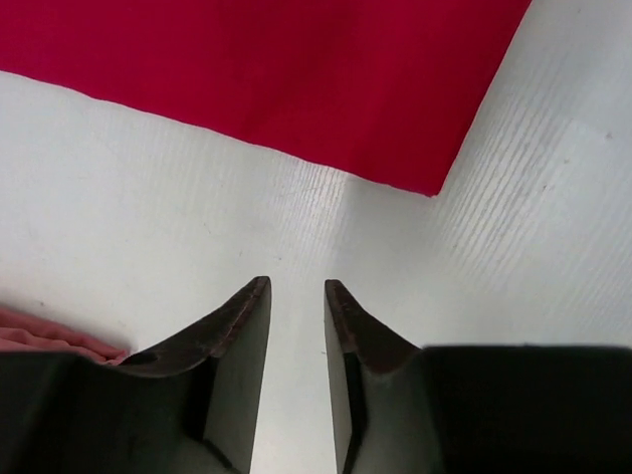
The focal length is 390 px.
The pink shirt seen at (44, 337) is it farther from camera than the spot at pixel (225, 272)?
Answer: yes
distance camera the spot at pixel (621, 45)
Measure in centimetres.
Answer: 17.7 centimetres
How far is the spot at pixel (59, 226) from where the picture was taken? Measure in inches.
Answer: 10.9 inches
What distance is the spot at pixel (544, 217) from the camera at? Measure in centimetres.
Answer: 20.6 centimetres
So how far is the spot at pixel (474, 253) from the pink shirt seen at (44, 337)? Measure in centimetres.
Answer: 31.8 centimetres
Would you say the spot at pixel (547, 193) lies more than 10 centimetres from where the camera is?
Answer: yes
